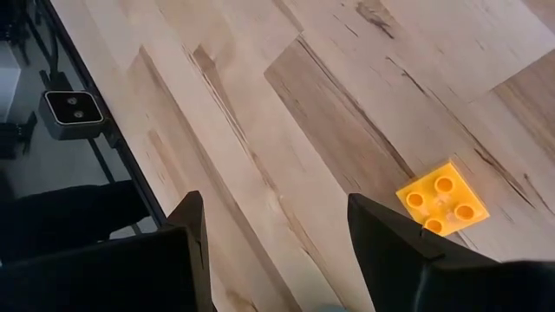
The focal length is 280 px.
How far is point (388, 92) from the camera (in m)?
0.169
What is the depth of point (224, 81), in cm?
23.1
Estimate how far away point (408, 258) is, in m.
0.066
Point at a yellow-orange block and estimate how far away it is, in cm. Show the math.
Position in the image: (440, 200)
Endpoints: (424, 176), (459, 229)
Apparent span = √((459 − 424)² + (229 − 176)²) = 64 px
Real span ≈ 3.1 cm
Distance from the camera = focal length × real span / apparent span = 280 × 3.1 / 64 = 13.6 cm
